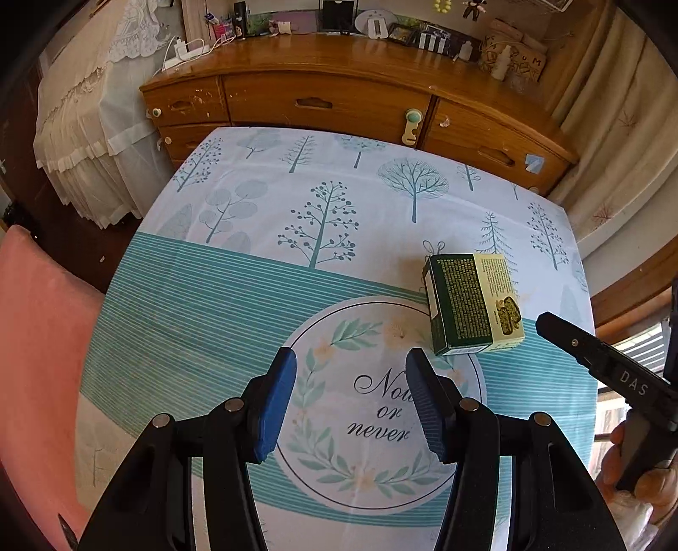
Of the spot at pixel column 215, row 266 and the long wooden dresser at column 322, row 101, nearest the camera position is the spot at pixel column 215, row 266.
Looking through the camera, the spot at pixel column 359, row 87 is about 41.1 centimetres away.
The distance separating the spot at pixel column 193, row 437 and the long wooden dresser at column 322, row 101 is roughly 61.6 centimetres.
